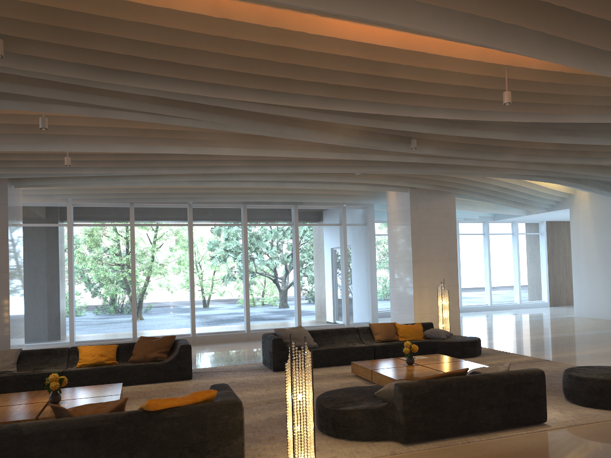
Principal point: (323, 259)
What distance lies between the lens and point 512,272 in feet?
69.7

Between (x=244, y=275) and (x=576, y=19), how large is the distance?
33.8 feet

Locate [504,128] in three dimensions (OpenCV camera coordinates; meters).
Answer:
(2.57, -1.87, 7.54)

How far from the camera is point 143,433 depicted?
13.8 ft

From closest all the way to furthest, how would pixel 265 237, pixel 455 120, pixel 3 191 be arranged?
pixel 455 120, pixel 3 191, pixel 265 237

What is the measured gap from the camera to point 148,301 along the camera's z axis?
1305cm

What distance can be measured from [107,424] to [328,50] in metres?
3.93

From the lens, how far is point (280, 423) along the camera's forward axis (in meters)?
5.86

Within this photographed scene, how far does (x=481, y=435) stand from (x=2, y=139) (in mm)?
7095

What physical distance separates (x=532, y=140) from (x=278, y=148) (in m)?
3.78

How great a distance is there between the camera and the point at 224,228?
1372 centimetres

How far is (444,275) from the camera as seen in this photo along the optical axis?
41.8 ft

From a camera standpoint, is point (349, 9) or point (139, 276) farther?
point (139, 276)

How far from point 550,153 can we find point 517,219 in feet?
39.0

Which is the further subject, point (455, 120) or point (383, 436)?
point (455, 120)

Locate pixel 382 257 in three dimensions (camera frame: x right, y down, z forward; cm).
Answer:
(216, -6, 1941)

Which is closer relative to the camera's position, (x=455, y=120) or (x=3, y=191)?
(x=455, y=120)

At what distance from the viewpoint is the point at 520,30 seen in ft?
15.0

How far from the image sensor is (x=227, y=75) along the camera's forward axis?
5.32 meters

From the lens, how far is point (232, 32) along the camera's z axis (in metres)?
4.84

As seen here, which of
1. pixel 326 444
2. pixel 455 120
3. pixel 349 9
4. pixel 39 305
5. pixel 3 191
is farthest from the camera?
pixel 39 305

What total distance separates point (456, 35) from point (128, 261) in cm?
1065

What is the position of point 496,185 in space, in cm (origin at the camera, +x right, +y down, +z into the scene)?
(436, -188, 1339)
